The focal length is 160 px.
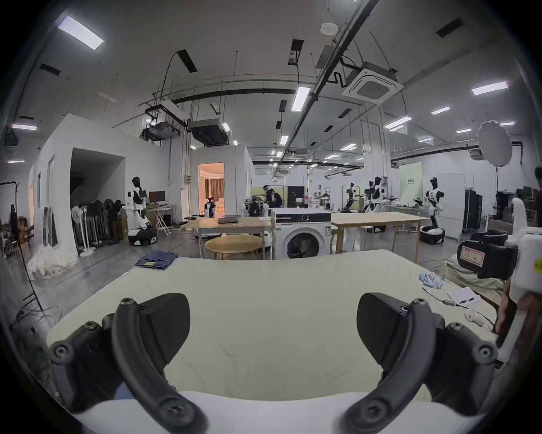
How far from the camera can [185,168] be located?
5.553m

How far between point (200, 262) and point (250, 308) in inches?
24.47

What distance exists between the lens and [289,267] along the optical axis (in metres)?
1.007

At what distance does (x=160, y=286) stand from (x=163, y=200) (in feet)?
17.512

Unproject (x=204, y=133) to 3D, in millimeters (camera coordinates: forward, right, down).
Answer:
(4728, -2276, -2889)

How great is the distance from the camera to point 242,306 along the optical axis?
603 millimetres

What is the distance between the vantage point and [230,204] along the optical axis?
20.894 ft

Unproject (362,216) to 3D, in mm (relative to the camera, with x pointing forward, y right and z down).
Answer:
(1965, 1234, -9)

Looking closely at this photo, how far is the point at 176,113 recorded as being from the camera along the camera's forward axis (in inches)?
129.72

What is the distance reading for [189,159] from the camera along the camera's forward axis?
5794 millimetres

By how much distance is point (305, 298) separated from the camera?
65.5cm

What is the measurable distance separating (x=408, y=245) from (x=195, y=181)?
24.209 feet

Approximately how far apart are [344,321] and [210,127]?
18.870ft

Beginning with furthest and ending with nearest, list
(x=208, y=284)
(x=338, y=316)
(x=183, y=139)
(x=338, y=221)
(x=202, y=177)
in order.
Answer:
(x=202, y=177), (x=183, y=139), (x=338, y=221), (x=208, y=284), (x=338, y=316)

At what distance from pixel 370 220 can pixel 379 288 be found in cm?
126.1

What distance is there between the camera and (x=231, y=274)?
2.944ft

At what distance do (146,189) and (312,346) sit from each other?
233.01 inches

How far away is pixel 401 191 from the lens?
4212 millimetres

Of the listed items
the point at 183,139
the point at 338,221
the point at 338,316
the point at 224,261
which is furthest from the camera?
the point at 183,139

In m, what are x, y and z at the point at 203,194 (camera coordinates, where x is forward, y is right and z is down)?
(6.472, -2.899, -0.987)

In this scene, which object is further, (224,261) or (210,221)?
(210,221)

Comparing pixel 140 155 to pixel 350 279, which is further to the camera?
pixel 140 155

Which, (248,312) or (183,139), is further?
(183,139)
